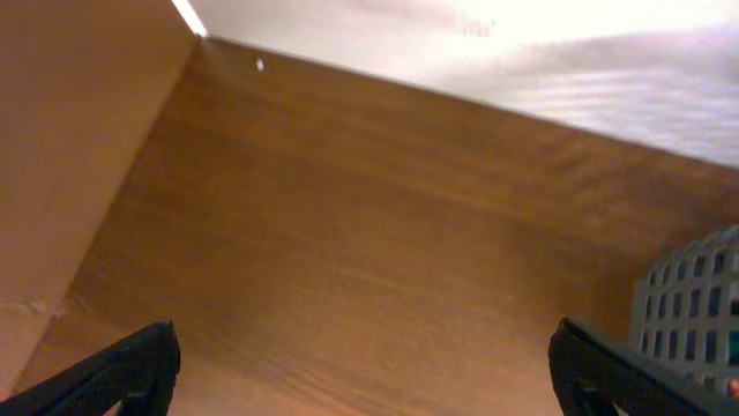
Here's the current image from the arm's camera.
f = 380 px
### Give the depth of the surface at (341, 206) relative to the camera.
About 19.0 inches

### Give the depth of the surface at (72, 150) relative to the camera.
About 16.7 inches

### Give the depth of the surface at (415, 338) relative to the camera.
About 17.0 inches

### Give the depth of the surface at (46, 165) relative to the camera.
About 15.9 inches

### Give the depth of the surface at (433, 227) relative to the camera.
About 18.5 inches

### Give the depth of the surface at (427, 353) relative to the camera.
About 16.8 inches

